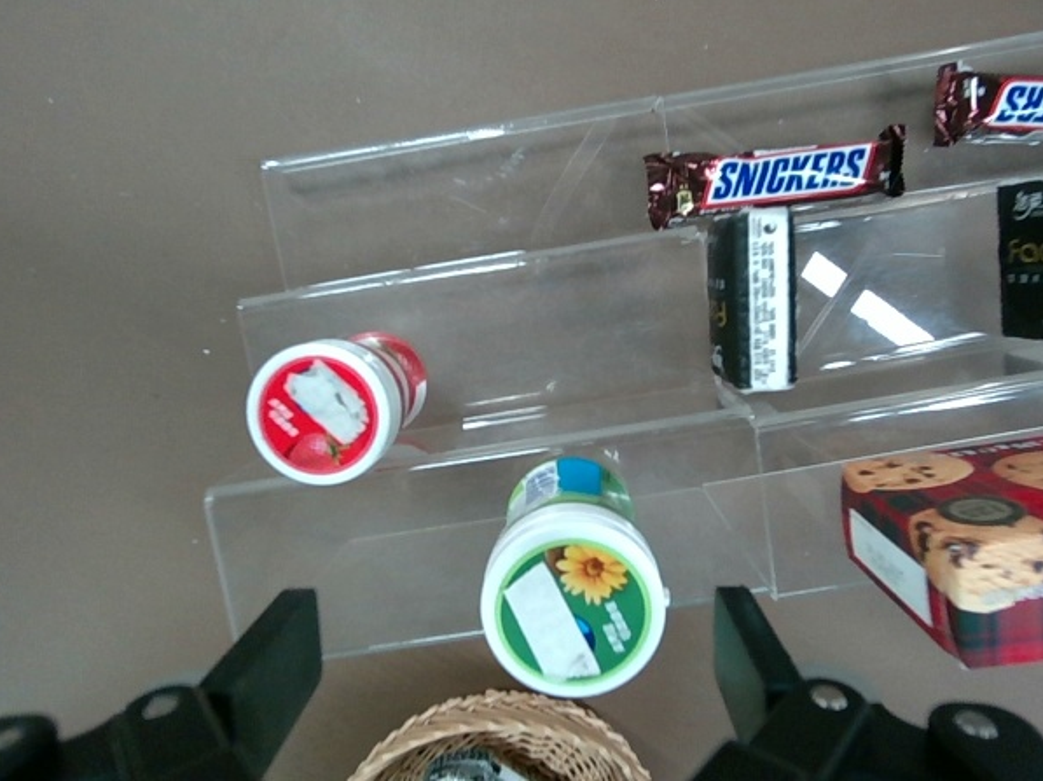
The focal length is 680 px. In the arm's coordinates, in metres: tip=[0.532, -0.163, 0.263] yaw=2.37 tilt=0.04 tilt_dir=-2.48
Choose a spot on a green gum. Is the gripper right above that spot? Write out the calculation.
Green gum: at (572, 580)
Spot straight below the gripper: (528, 533)
Gap right in the image ~ 0.013 m
Gap up in the image ~ -0.013 m
Image right, in the arm's axes = (cos(yaw), sin(yaw)) = (cos(2.37), sin(2.37)) = (-0.717, 0.697)
Image up, in the arm's axes = (-sin(yaw), cos(yaw)) = (-0.697, -0.717)
Move = gap right * image right + gap up * image up = 0.013 * (-0.717, 0.697) + (-0.013) * (-0.697, -0.717) = (0.000, 0.018) m
Target = tip + move = (0.532, -0.163) + (0.000, 0.018) = (0.532, -0.145) m
Length of the move = sqrt(0.000**2 + 0.018**2) = 0.018 m
Lined up (within 0.02 m)? 0.018 < 0.02, so yes
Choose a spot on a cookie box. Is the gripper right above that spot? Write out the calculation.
Cookie box: at (975, 535)
Spot straight below the gripper: (528, 533)
Gap right in the image ~ 0.132 m
Gap up in the image ~ -0.004 m
Image right, in the arm's axes = (cos(yaw), sin(yaw)) = (cos(2.37), sin(2.37)) = (-0.717, 0.697)
Image up, in the arm's axes = (-sin(yaw), cos(yaw)) = (-0.697, -0.717)
Move = gap right * image right + gap up * image up = 0.132 * (-0.717, 0.697) + (-0.004) * (-0.697, -0.717) = (-0.092, 0.095) m
Target = tip + move = (0.532, -0.163) + (-0.092, 0.095) = (0.440, -0.068) m
Length of the move = sqrt((-0.092)**2 + 0.095**2) = 0.132 m
Lined up (within 0.02 m)? 0.132 >= 0.02, so no
